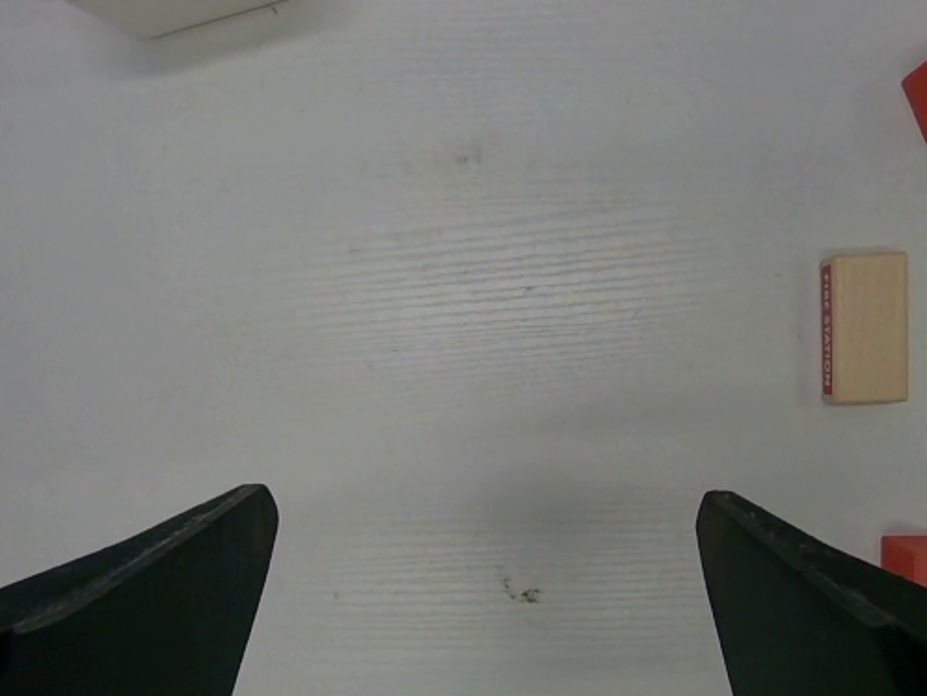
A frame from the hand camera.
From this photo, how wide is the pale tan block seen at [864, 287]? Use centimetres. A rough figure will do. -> 3 centimetres
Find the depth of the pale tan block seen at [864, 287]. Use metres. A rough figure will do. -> 0.28 metres
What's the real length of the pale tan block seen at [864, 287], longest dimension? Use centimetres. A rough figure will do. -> 6 centimetres
